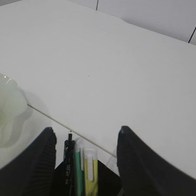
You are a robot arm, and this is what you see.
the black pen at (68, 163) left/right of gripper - left
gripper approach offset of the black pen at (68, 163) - 62 millimetres
